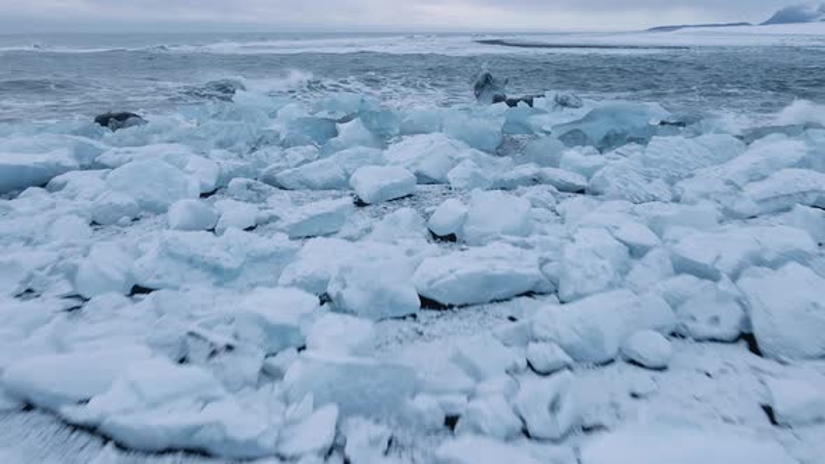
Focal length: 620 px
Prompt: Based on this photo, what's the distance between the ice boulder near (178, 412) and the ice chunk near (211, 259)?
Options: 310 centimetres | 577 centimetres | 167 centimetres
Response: 167 centimetres

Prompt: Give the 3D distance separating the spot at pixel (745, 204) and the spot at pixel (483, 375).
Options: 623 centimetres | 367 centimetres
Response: 367 centimetres

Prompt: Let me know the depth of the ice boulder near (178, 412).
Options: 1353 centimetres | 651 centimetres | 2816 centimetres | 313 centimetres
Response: 313 centimetres

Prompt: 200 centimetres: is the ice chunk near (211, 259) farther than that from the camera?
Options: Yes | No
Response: Yes

